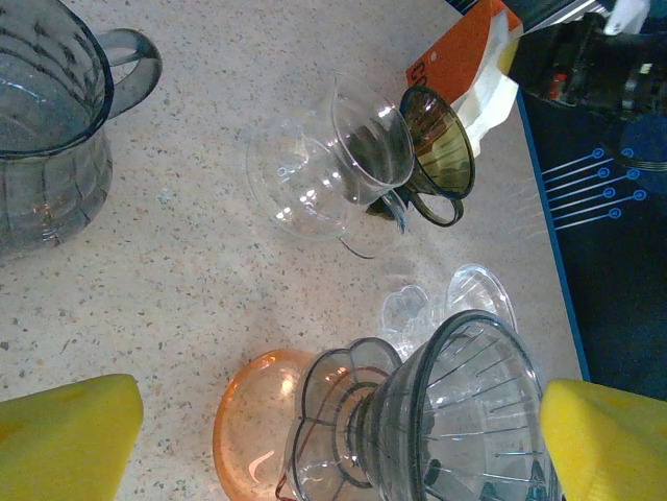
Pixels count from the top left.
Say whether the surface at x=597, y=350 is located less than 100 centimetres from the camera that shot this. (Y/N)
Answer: Y
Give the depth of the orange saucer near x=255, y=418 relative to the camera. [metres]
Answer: 0.266 metres
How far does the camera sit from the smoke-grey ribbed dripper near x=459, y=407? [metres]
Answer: 0.201 metres
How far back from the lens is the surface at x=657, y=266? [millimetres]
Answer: 624 millimetres
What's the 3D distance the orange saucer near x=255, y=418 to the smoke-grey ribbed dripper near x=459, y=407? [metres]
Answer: 0.135 metres
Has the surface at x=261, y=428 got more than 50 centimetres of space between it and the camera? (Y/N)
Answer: N
